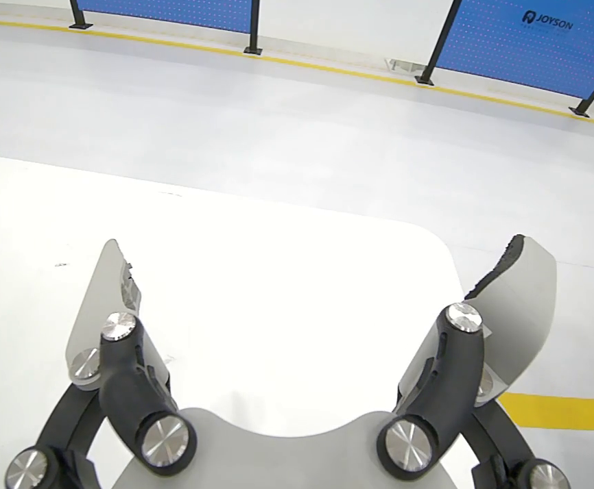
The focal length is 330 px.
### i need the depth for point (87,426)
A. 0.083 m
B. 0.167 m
A

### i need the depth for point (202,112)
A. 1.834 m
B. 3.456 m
A

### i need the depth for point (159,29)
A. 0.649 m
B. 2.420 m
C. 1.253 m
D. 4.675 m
B

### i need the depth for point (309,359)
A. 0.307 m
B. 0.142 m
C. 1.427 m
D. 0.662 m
A

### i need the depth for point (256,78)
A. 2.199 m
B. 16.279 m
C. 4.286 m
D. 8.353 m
A

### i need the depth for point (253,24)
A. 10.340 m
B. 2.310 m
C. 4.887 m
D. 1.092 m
B

